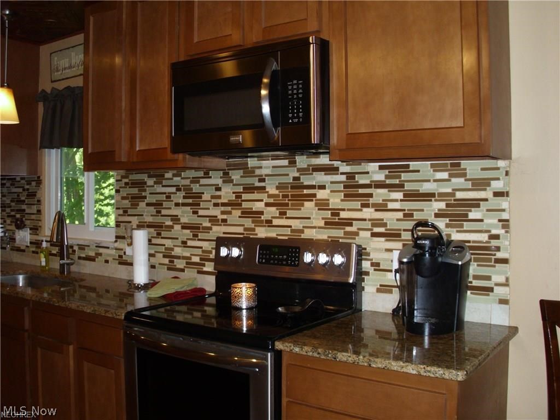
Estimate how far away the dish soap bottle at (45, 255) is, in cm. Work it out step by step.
Endpoints: (44, 239), (44, 268)
Physical size ≈ 18.7 cm
Apparent size = 268 − 239 = 29 px
Focal length ≈ 610 px
Distance from the camera = focal length × physical size ÷ apparent size = 610 × 18.7 ÷ 29 = 393.3 cm
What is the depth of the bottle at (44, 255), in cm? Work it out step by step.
Endpoints: (44, 239), (44, 268)
Physical size ≈ 18.5 cm
Apparent size = 268 − 239 = 29 px
Distance from the camera = focal length × physical size ÷ apparent size = 610 × 18.5 ÷ 29 = 389.1 cm
